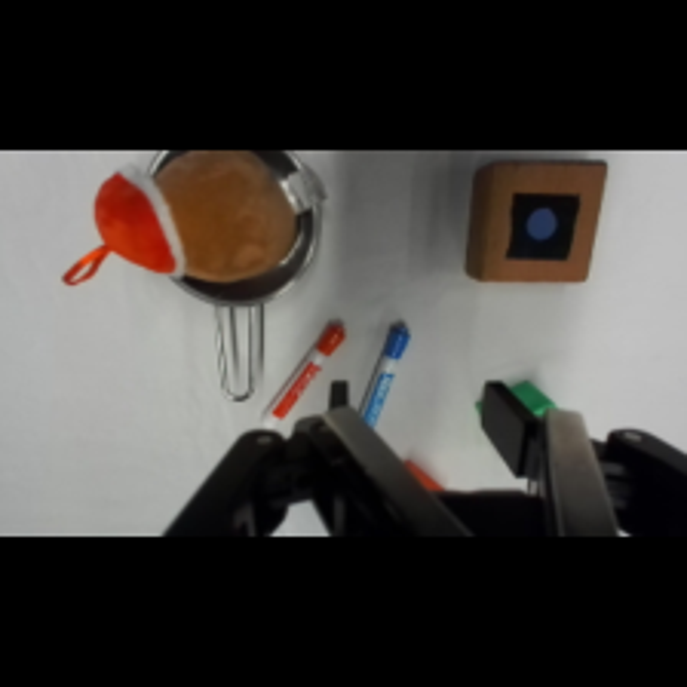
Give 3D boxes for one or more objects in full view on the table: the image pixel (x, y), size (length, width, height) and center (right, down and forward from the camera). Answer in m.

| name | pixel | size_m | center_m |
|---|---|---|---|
| wooden box | [529, 222] | [0.091, 0.085, 0.039] | [0.148, -0.096, 0.302] |
| blue marker | [397, 341] | [0.109, 0.022, 0.016] | [0.038, 0.035, 0.352] |

